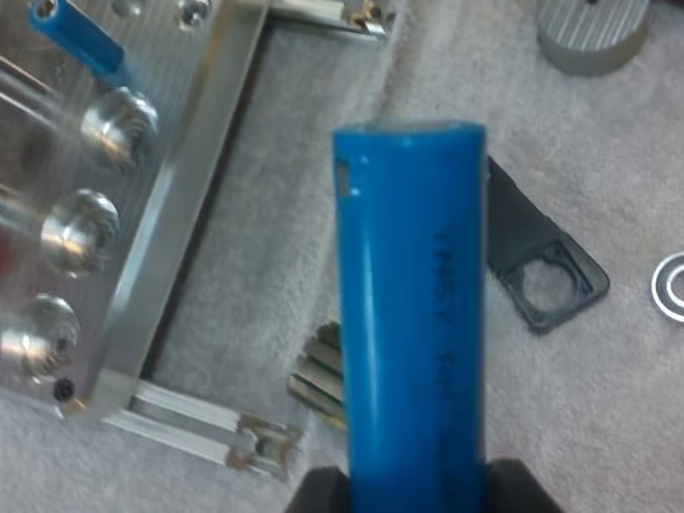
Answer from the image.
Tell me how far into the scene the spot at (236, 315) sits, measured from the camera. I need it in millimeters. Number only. 399
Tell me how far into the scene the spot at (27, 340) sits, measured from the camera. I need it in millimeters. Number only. 369
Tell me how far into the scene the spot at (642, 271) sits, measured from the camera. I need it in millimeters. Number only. 345
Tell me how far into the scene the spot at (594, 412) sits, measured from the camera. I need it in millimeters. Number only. 337
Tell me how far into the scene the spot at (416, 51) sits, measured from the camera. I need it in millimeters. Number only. 403
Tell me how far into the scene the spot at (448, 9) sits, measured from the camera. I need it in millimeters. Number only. 403
